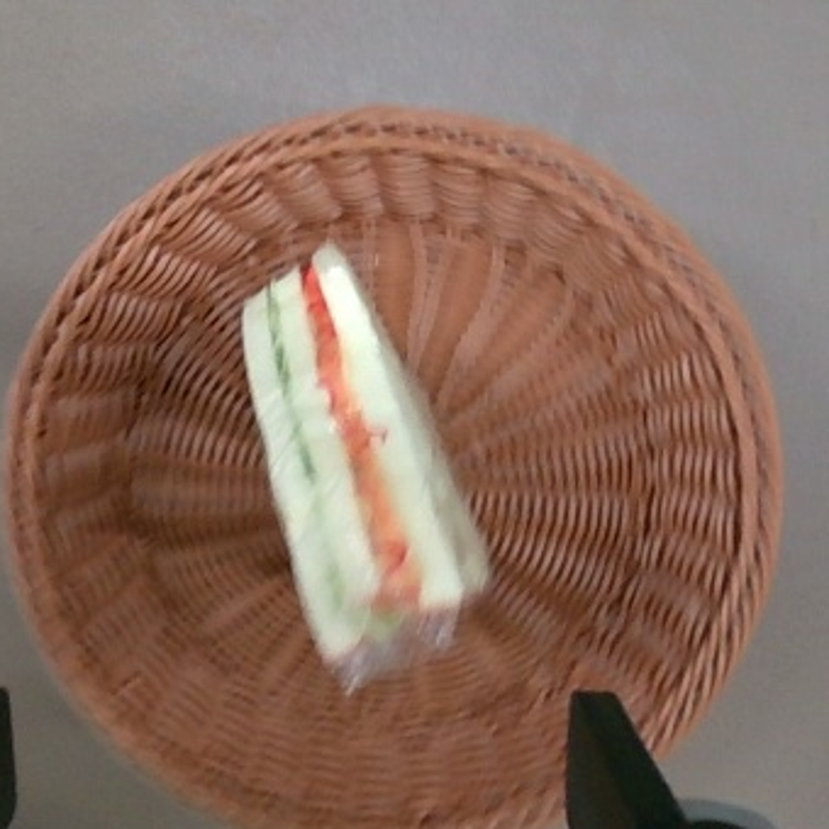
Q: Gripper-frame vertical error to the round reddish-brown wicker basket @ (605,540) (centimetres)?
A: 4.4 down
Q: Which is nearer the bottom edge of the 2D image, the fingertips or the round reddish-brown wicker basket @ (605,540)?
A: the fingertips
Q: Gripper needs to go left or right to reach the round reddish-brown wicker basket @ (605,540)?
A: right
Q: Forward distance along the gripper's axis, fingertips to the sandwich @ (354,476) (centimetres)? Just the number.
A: 14.6
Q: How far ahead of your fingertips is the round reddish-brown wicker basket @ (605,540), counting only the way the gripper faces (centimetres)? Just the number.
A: 23.0
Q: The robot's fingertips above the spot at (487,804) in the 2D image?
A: yes
